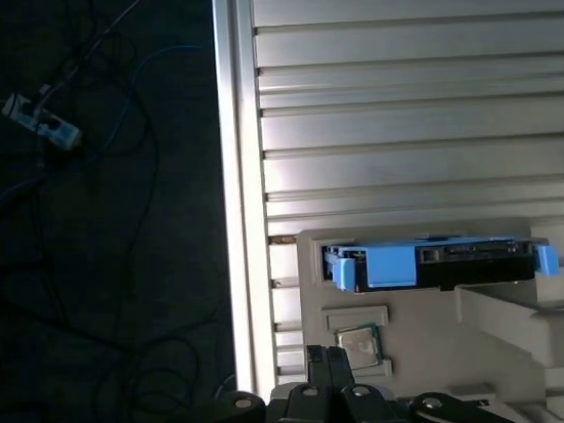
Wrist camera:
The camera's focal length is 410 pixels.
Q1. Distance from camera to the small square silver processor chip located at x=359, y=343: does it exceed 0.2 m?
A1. Yes

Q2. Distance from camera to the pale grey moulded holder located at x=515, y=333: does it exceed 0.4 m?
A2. No

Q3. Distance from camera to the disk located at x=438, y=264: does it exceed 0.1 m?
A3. Yes

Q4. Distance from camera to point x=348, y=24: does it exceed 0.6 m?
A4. No

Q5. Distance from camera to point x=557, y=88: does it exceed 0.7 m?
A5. No

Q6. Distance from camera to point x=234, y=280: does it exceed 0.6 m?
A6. No

